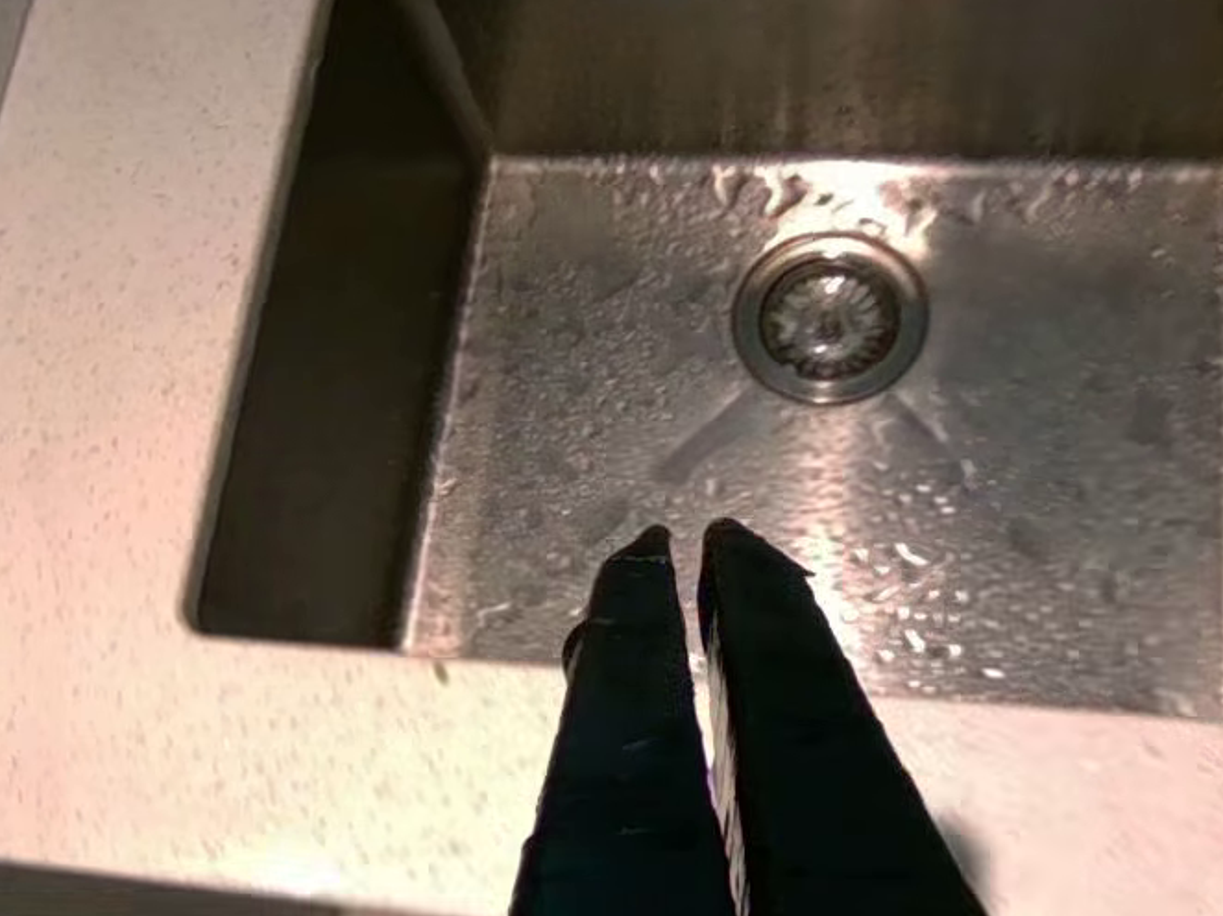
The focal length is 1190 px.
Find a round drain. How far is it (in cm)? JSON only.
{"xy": [832, 296], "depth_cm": 70.5}
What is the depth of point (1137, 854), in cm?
39.3
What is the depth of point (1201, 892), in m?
0.389
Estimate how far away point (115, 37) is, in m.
0.556
